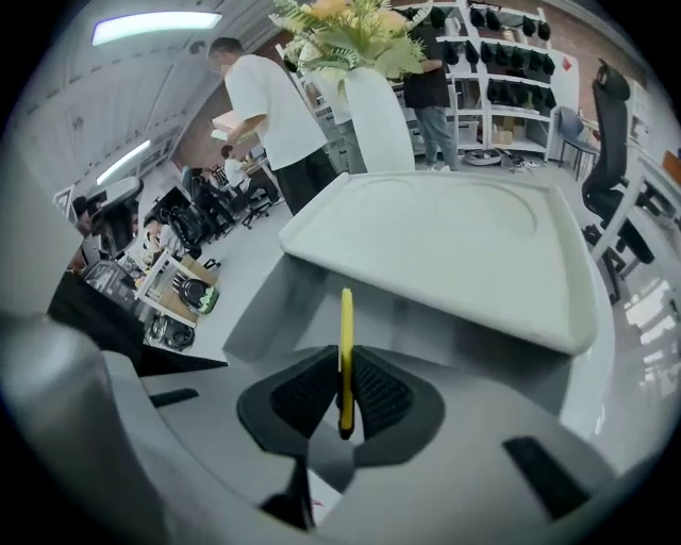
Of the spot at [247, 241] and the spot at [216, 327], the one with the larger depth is the spot at [247, 241].
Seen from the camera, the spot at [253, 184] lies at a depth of 2.06 m.
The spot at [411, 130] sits 1.37 m from the camera.
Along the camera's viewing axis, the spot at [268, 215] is 2.39 m out.
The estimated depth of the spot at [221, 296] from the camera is 1.55 m.
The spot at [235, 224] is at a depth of 2.82 m.
